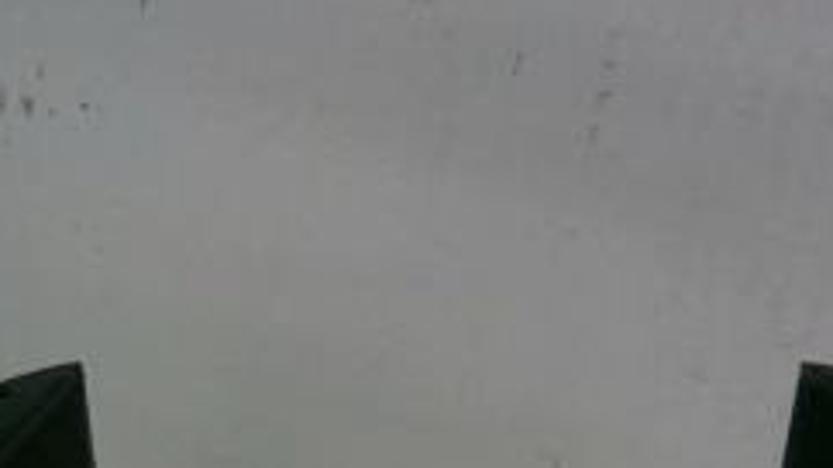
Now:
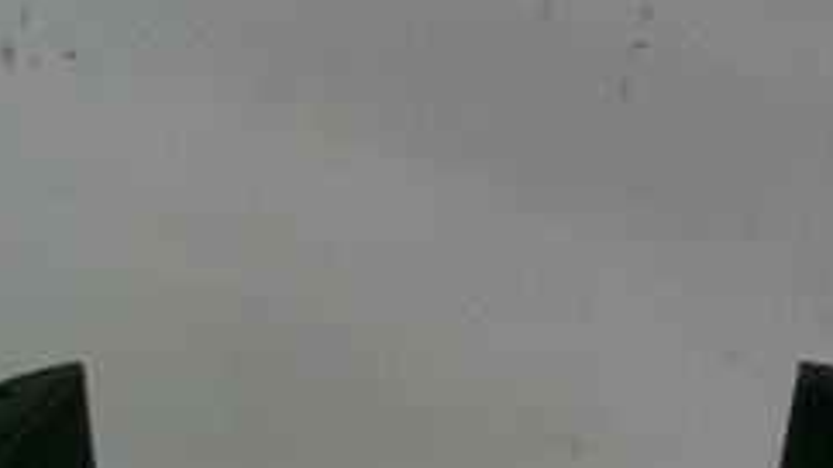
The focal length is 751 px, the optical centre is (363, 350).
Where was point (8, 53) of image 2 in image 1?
[27, 104]
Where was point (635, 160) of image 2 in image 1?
[603, 197]
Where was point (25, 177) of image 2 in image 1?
[43, 217]
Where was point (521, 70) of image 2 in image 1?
[497, 117]
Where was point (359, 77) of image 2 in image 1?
[350, 124]
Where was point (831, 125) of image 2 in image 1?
[780, 165]
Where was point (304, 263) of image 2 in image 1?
[301, 294]
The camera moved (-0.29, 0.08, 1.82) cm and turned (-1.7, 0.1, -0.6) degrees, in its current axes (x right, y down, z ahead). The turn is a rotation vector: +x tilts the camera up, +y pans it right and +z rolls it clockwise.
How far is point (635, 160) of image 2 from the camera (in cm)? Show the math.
Match in image 1: (603, 197)
Lens distortion: small
Corrected for the turn = (603, 197) rotated by (1.7, -0.1, 0.6) degrees = (605, 176)
Parallax in x = 605 - 635 = -30 px
Pixels from centre = 605 - 363 = 242 px
Depth = (focal length * move right - pixels from centre * move ahead) / parallax = (751 * (-0.29) - 242 * 1.82) / (-30) = (-217.79 - 440.44) / (-30) = -658.23 / (-30) = 21.9 cm
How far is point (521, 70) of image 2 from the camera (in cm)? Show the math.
Match in image 1: (497, 117)
Lens distortion: small
Corrected for the turn = (497, 117) rotated by (1.7, -0.1, 0.6) degrees = (500, 94)
Parallax in y = 94 - 70 = 24 px
Pixels from centre = 94 - 350 = -256 px
Depth = (focal length * move down - pixels from centre * move ahead) / parallax = (751 * 0.08 - (-256) * 1.82) / 24 = (60.08 - (-465.92)) / 24 = 526 / 24 = 21.9 cm
